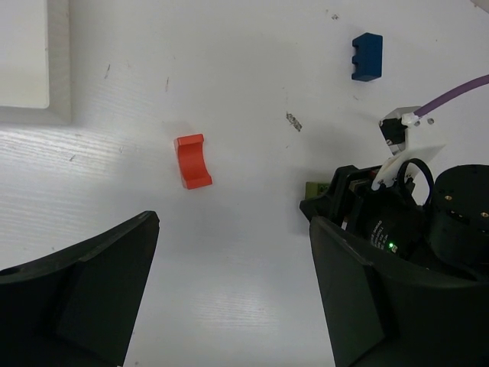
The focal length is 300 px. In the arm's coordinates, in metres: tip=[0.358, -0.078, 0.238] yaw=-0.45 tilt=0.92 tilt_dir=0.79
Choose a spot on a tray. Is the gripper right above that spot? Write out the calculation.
Tray: pixel (23, 61)
Going straight down, the gripper lands at: (166, 194)
Gap right in the picture ≈ -0.140 m
Gap up in the picture ≈ 0.136 m
Picture right, in the arm's axes = (cos(yaw), sin(yaw)) = (cos(-0.45), sin(-0.45)) = (0.900, -0.435)
Picture up, in the arm's axes = (-sin(yaw), cos(yaw)) = (0.435, 0.900)
Move = gap right * picture right + gap up * picture up = -0.140 * (0.900, -0.435) + 0.136 * (0.435, 0.900) = (-0.067, 0.183) m
Goal = tip + move = (0.358, -0.078) + (-0.067, 0.183) = (0.291, 0.105) m
Distance to move = sqrt((-0.067)^2 + 0.183^2) = 0.195 m
Lined up (within 0.02 m)? 0.195 >= 0.02, so no
